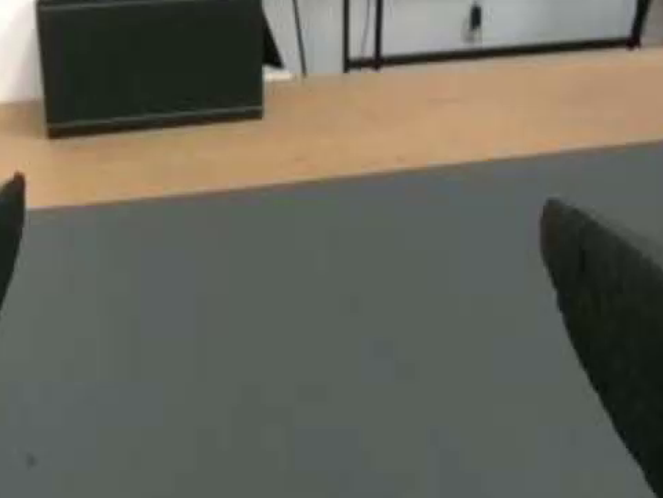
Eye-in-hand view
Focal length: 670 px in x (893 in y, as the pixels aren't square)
Give me the range from the camera to the point at 463,6.
A) 125.3 inches B) 60.4 inches
-> A)
Need depth of the point at 419,323 from the camera.
A) 6.0 inches B) 15.1 inches C) 9.5 inches D) 24.0 inches
-> B)
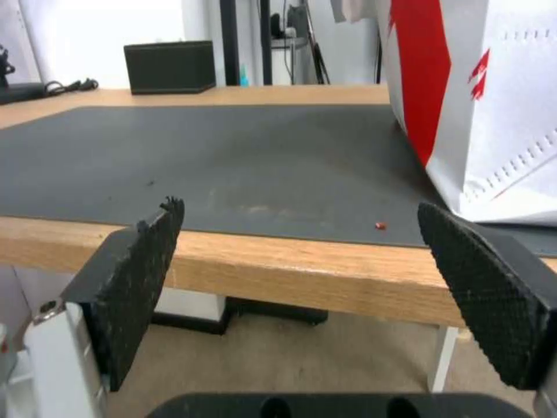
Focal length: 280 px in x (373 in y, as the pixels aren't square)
Give me the range from the camera to the point at 496,190.
A) 8.6 inches B) 14.0 inches C) 3.2 inches D) 5.3 inches
-> A)
Need depth of the point at 150,302 from the camera.
A) 0.6 inches B) 1.1 inches C) 3.8 inches D) 2.0 inches
-> C)
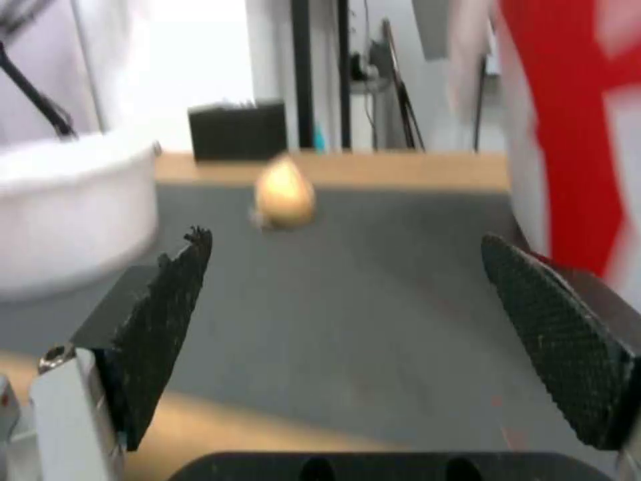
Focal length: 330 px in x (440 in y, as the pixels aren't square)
Give me the range from the camera to the point at 403,215.
A) 4.0 inches B) 39.0 inches C) 8.6 inches D) 18.3 inches
-> D)
Need depth of the point at 491,411 from the camera.
A) 8.4 inches B) 5.5 inches
-> A)
